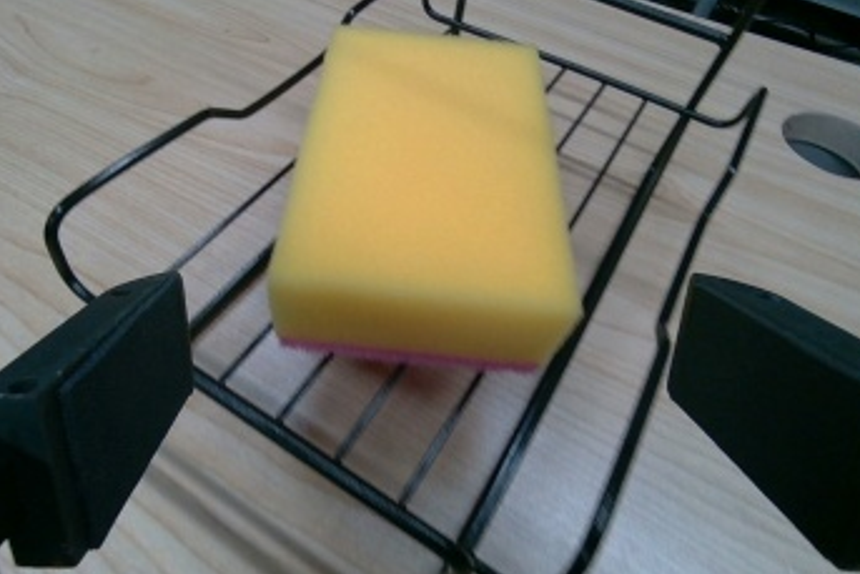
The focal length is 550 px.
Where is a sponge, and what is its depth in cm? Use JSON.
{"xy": [419, 271], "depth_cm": 12.0}
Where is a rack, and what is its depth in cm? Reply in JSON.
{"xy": [262, 379], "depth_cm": 17.3}
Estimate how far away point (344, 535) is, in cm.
14.8
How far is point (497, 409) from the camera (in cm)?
17.1
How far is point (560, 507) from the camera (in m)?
0.155
